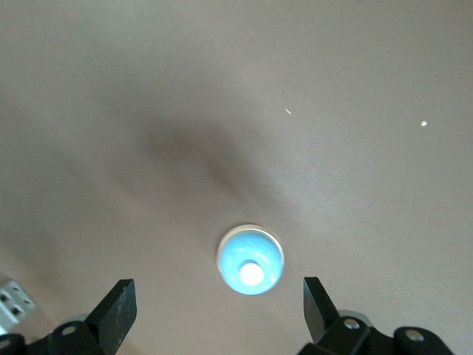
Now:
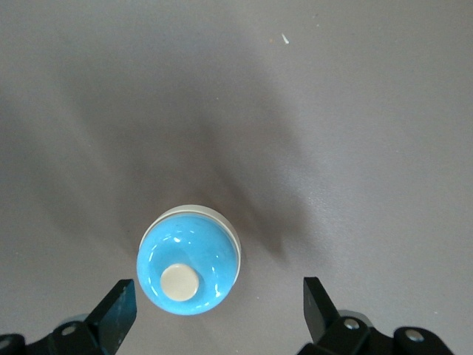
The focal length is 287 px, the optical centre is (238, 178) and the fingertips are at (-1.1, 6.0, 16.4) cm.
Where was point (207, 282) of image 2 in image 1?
[266, 271]
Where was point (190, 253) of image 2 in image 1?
[253, 256]
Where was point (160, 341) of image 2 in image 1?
[238, 316]
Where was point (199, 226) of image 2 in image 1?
[253, 238]
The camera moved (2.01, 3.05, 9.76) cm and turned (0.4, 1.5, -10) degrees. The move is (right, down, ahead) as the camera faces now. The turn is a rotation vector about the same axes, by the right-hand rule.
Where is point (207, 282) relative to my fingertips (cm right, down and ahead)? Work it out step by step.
Same point in image 1: (266, 271)
Lens distortion: small
With the camera's turn undone = (266, 271) rotated by (-0.4, -1.5, 10) degrees = (242, 276)
Shift in x = 242 − 207 = 35 px
Pixels from centre = 242 − 238 = 4 px
Depth = (focal length × move right − pixels from centre × move ahead) / shift = (287 × 2.01 − 4 × 9.76) / 35 = (576.87 − 39.04) / 35 = 537.83 / 35 = 15.4 cm
Right of the camera = (x − centre x) × depth / focal length = (207 − 238) × 15.4 / 287 = -1.7 cm
Down from the camera = (y − centre y) × depth / focal length = (282 − 178) × 15.4 / 287 = 5.6 cm
Offset = (right, down, depth) − fingertips = (-1.7, 5.6, 15.4) − (-1.1, 6.0, 16.4) = (-0.6, -0.4, -1.0) cm
Between the fingers? yes
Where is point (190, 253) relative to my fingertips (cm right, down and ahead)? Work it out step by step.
Same point in image 1: (253, 256)
Lens distortion: small
With the camera's turn undone = (253, 256) rotated by (-0.4, -1.5, 10) degrees = (232, 259)
Shift in x = 232 − 190 = 42 px
Pixels from centre = 232 − 238 = -6 px
Depth = (focal length × move right − pixels from centre × move ahead) / shift = (287 × 2.01 − (-6) × 9.76) / 42 = (576.87 − (-58.56)) / 42 = 635.43 / 42 = 15.1 cm
Right of the camera = (x − centre x) × depth / focal length = (190 − 238) × 15.1 / 287 = -2.5 cm
Down from the camera = (y − centre y) × depth / focal length = (253 − 178) × 15.1 / 287 = 3.9 cm
Offset = (right, down, depth) − fingertips = (-2.5, 3.9, 15.1) − (-1.1, 6.0, 16.4) = (-1.4, -2.1, -1.3) cm
Between the fingers? no
